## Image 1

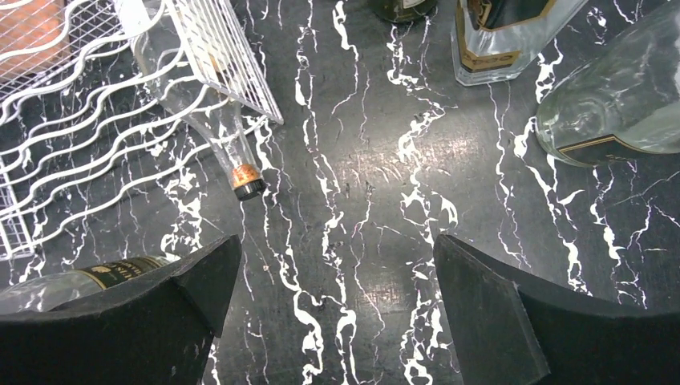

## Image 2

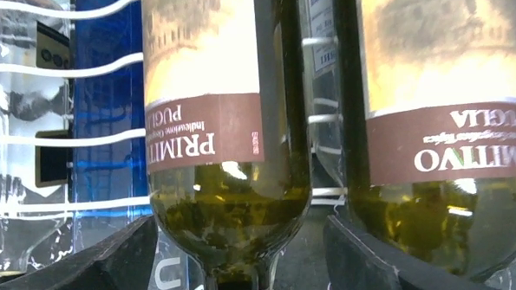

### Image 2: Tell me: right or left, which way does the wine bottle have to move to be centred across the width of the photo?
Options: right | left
left

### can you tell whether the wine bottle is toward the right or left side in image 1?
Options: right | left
left

